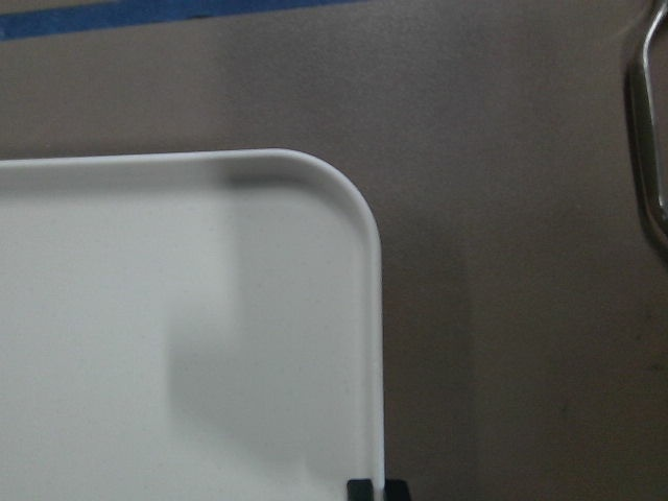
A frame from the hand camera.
Q: Is the spot at column 525, row 442 less than 3 inches away from where the picture was taken? Return a boolean.
A: False
Q: Kindly provide the distance between the spot at column 343, row 442 and the spot at column 420, row 378.
A: 1.3 inches
Q: how about the spot at column 285, row 108, is it farther than 5 inches from the camera
Return a boolean.
A: True
Q: How far away from the viewer does the spot at column 442, row 222 sit?
A: 6.6 inches
Q: How far is the spot at column 603, row 190 from where the picture was taken?
A: 6.4 inches
Q: Work out how far the spot at column 420, row 378 is from the camera's viewpoint.
A: 6.5 inches
